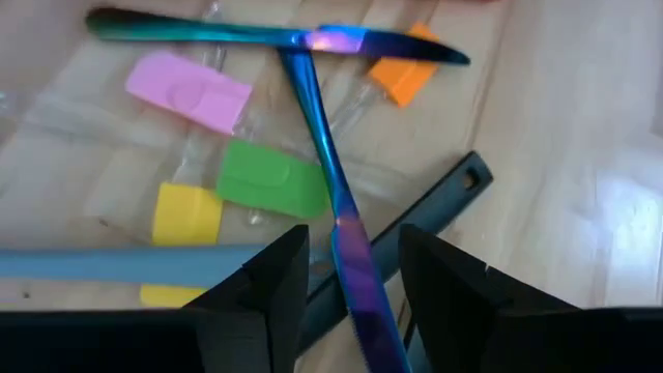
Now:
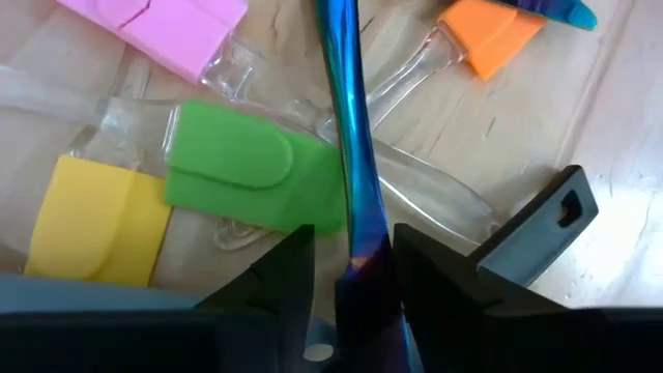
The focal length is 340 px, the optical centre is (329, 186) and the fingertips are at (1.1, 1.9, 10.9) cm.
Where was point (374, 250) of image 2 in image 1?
[349, 213]
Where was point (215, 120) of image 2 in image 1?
[243, 152]
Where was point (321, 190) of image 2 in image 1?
[308, 184]
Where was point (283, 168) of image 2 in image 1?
[284, 174]
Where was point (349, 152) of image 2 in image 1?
[325, 157]
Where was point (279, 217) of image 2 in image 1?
[284, 204]
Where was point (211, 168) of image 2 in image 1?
[244, 176]
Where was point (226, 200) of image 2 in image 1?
[253, 195]
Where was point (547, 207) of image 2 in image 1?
[451, 180]
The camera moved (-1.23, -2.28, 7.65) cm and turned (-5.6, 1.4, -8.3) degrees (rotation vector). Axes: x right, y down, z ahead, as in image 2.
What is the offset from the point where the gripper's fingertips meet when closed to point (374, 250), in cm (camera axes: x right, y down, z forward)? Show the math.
Same point in image 1: (349, 213)
Lens distortion: small
Corrected for the turn = (349, 213) rotated by (5.6, -1.4, 8.3) degrees = (339, 182)
Disparity in y = 182 - 250 = -68 px
Pixels from centre = 182 - 186 = -4 px
Depth = (focal length × move down - pixels from centre × move ahead) / disparity = (340 × (-2.28) - (-4) × 7.65) / (-68) = (-775.2 - (-30.6)) / (-68) = -744.6 / (-68) = 11.0 cm
Right of the camera = (x - centre x) × depth / focal length = (374 - 329) × 11.0 / 340 = 1.5 cm
Down from the camera = (y - centre y) × depth / focal length = (250 - 186) × 11.0 / 340 = 2.1 cm
From the fingertips = (right, down, depth) - fingertips = (1.5, 2.1, 11.0) - (1.1, 1.9, 10.9) = (0.4, 0.2, 0.1) cm
Would closing now pinch that exact spot? yes
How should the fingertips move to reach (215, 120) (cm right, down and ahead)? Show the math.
Same point in image 1: (243, 152)
Lens distortion: small
Corrected for the turn = (243, 152) rotated by (5.6, -1.4, 8.3) degrees = (241, 105)
Disparity in x = 241 - 215 = 26 px
Pixels from centre = 241 - 329 = -88 px
Depth = (focal length × move right - pixels from centre × move ahead) / disparity = (340 × (-1.23) - (-88) × 7.65) / 26 = (-418.2 - (-673.2)) / 26 = 255 / 26 = 9.8 cm
Right of the camera = (x - centre x) × depth / focal length = (215 - 329) × 9.8 / 340 = -3.3 cm
Down from the camera = (y - centre y) × depth / focal length = (120 - 186) × 9.8 / 340 = -1.9 cm
From the fingertips = (right, down, depth) - fingertips = (-3.3, -1.9, 9.8) - (1.1, 1.9, 10.9) = (-4.4, -3.8, -1.1) cm
Would closing now pinch that exact spot? no
